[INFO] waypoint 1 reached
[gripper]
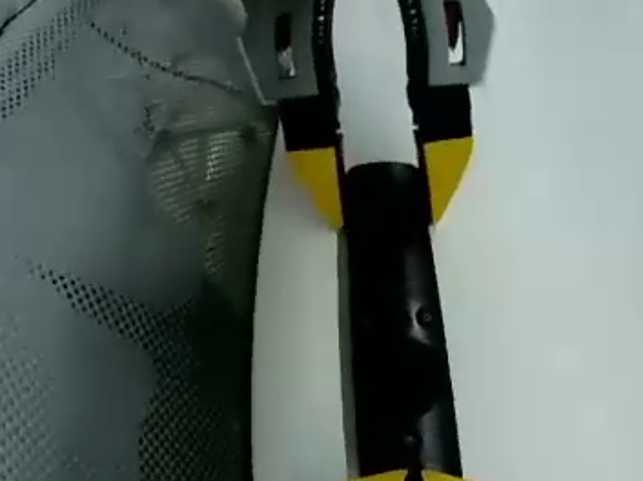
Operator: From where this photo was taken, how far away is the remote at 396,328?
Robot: About 150 millimetres.
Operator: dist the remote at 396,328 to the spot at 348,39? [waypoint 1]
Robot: About 252 millimetres.
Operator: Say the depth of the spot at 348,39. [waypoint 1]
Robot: About 294 millimetres.
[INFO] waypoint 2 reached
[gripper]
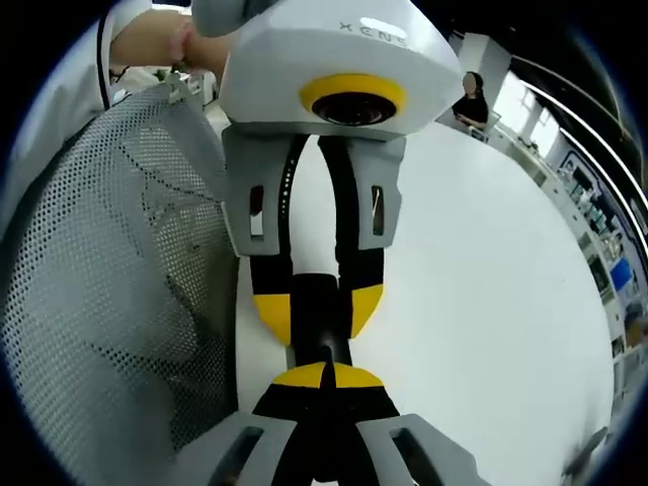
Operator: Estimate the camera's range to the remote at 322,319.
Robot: About 148 millimetres.
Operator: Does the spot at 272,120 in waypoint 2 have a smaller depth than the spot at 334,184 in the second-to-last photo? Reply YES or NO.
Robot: YES.
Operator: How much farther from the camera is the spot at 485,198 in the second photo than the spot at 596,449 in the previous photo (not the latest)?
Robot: 212 millimetres.
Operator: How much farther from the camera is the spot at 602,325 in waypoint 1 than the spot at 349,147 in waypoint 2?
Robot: 44 millimetres.
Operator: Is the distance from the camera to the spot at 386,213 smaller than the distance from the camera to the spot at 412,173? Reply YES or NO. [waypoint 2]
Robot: YES.
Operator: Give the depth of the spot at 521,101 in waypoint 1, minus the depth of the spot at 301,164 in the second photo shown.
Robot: -53 millimetres.
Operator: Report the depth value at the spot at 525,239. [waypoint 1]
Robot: About 169 millimetres.
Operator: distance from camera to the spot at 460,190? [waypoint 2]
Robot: About 313 millimetres.
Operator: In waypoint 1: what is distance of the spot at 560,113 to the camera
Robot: About 214 millimetres.
